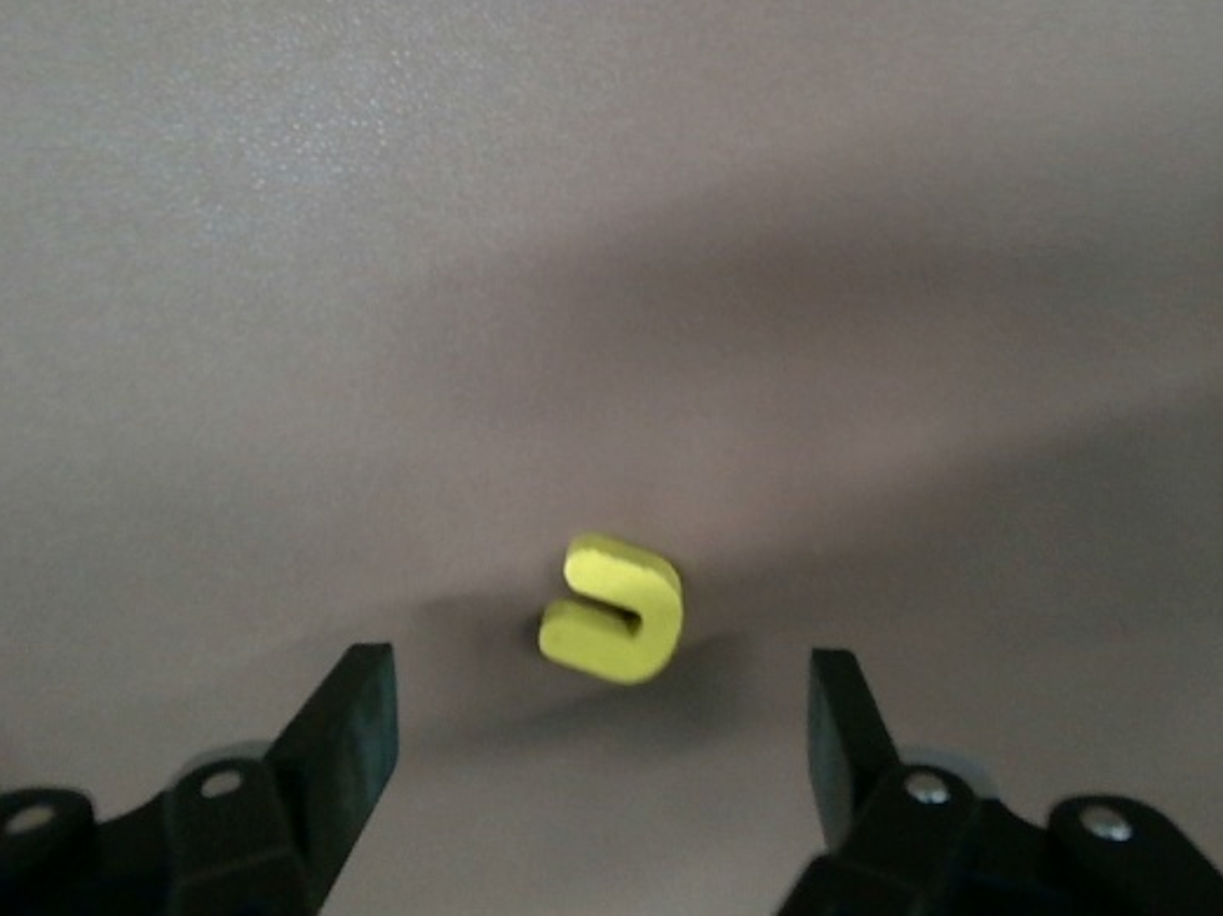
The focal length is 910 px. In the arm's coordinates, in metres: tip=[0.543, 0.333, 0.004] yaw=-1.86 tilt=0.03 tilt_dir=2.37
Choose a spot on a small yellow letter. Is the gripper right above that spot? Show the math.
Small yellow letter: at (623, 640)
Going straight down, the gripper lands at: (610, 672)
Gap right in the image ≈ 0.003 m
Gap up in the image ≈ 0.007 m
Image right, in the arm's axes = (cos(yaw), sin(yaw)) = (cos(-1.86), sin(-1.86)) = (-0.285, -0.958)
Image up, in the arm's axes = (-sin(yaw), cos(yaw)) = (0.958, -0.285)
Move = gap right × image right + gap up × image up = 0.003 × (-0.285, -0.958) + 0.007 × (0.958, -0.285) = (0.006, -0.005) m
Target = tip + move = (0.543, 0.333) + (0.006, -0.005) = (0.549, 0.328) m
Distance to move = √(0.006² + (-0.005)²) = 0.008 m
Lined up (within 0.02 m)? 0.008 < 0.02, so yes
